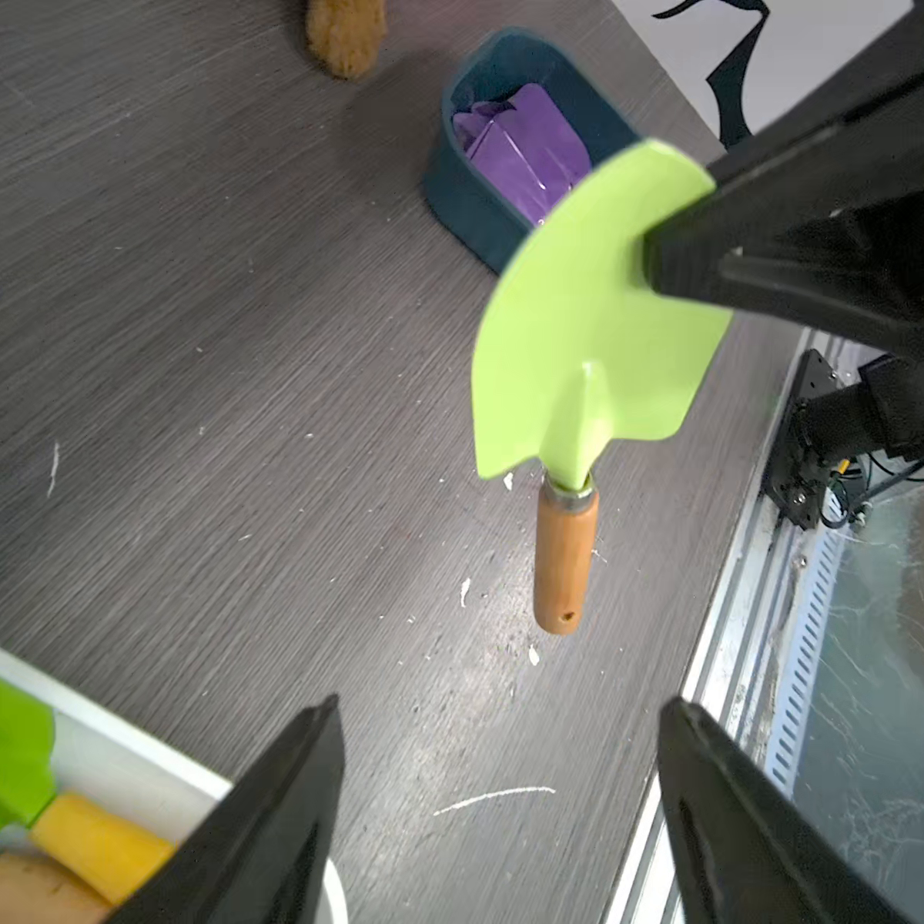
If a bug swapped left and right in a detector, which object would it wrongly call the left one, the yellow handle @ [100, 845] or the shovel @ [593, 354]?
1) the shovel
2) the yellow handle
Answer:
1) the shovel
Reading this photo right to left, which comes first, the wooden handle @ [567, 511] or the yellow handle @ [100, 845]?
1) the yellow handle
2) the wooden handle
Answer:
2) the wooden handle
